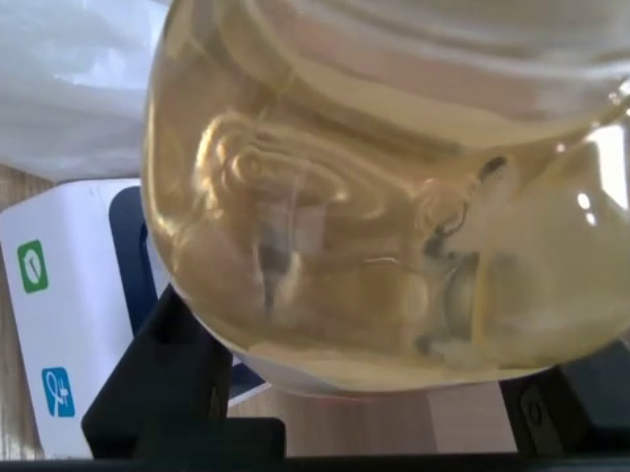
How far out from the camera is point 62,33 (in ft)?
0.35

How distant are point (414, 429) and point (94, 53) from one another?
352 mm

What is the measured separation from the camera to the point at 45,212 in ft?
0.41

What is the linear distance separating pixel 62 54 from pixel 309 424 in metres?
0.23

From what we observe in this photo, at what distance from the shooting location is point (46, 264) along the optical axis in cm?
12.6

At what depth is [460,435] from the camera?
0.37 m

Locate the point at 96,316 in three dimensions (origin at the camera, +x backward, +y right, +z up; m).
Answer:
(-0.117, -0.060, -0.022)

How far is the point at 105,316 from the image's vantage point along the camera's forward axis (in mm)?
118

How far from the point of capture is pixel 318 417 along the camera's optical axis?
27.0 cm

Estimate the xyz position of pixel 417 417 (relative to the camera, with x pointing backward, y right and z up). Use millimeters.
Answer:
(-366, 88, -155)

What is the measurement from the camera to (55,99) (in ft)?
0.41

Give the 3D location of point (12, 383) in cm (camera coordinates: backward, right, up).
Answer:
(-14.0, -9.9, -4.8)

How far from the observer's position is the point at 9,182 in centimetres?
15.3

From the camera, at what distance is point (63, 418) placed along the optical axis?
12.7 cm
